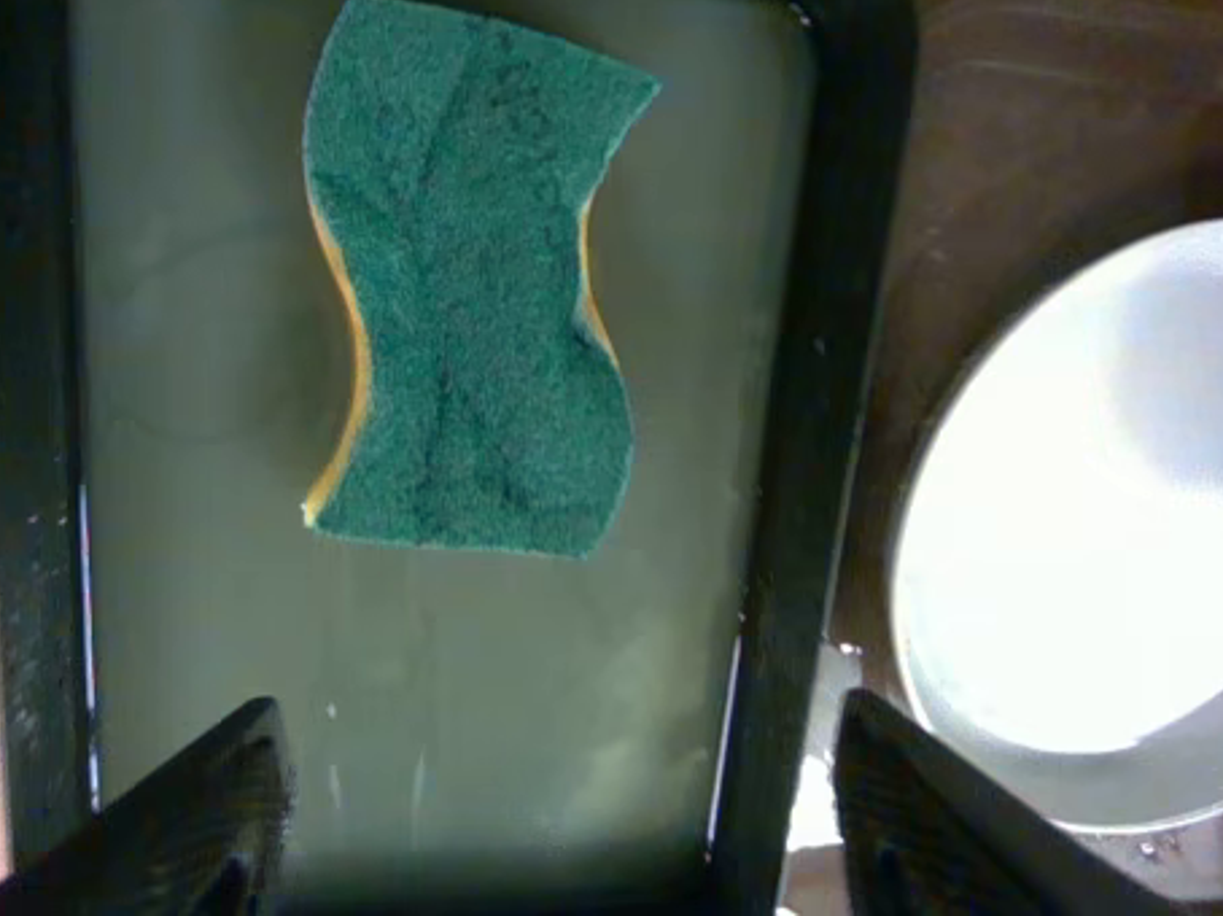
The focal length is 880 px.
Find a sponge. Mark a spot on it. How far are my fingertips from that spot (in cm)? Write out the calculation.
Where the fingertips would meet: at (559, 742), depth ≈ 9.5 cm
Sponge: at (472, 117), depth ≈ 18.3 cm
Ahead = object depth − fingertip depth = 18.3 − 9.5 = 8.8 cm
Right of the fingertips ≈ -1.9 cm
Down from the fingertips ≈ -10.0 cm
Straight-line distance = √(ahead² + right² + down²) = √(8.8² + (-1.9)² + (-10.0)²) = 13.5 cm
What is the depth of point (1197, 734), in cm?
29.5
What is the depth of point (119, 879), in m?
0.061
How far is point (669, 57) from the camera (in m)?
0.214
